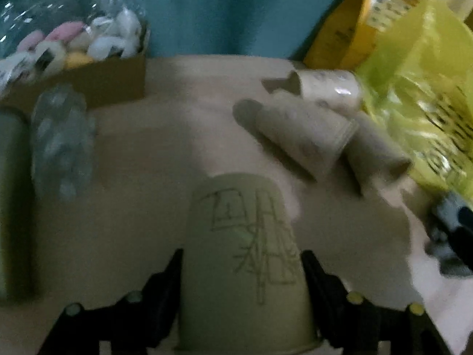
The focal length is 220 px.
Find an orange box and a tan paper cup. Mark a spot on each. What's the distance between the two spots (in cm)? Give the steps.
Orange box: at (364, 26), depth ≈ 20.7 cm
Tan paper cup: at (244, 273), depth ≈ 7.6 cm
Offset in the image plane ≈ 32.0 cm
Depth offset = 20.7 − 7.6 = 13.1 cm
Total distance = √(offset in the image plane² + depth offset²) = √(32.0² + 13.1²) = 34.6 cm
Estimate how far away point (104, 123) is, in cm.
19.8
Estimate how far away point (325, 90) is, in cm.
22.6
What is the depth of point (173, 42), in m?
0.277
